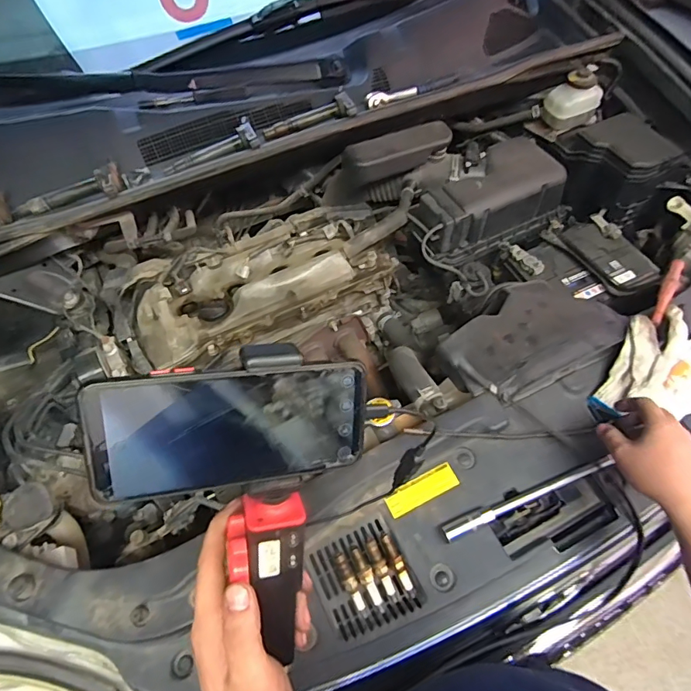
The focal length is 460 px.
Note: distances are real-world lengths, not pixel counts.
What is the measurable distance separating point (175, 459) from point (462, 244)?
86.9 centimetres

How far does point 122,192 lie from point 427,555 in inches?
28.16

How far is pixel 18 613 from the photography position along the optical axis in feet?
1.74

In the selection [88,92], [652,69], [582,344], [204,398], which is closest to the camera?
[204,398]

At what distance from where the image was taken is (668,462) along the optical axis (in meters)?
0.48

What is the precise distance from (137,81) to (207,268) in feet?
1.15

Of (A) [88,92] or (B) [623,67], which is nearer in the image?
(A) [88,92]

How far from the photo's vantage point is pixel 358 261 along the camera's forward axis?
0.94 metres

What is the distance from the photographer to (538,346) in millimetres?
683

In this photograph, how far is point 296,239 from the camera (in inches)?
39.24

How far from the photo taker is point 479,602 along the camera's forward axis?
1.801 feet

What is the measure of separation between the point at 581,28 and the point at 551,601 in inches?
45.54

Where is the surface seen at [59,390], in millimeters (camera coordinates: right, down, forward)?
(-521, 81, 843)

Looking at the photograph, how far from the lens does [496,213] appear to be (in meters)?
0.99

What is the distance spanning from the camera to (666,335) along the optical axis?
672 mm

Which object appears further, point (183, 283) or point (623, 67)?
point (623, 67)

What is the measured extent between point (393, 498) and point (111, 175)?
679mm

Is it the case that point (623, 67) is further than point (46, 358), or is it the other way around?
point (623, 67)

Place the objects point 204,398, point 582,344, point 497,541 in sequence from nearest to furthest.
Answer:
point 204,398 < point 497,541 < point 582,344

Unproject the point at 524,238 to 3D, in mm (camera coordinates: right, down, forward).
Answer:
(407, -244, 1054)

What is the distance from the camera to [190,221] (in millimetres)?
920

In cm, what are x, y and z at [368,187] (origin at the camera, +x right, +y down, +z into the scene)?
(5.3, -37.1, 108.3)

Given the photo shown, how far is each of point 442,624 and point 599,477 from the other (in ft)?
0.90
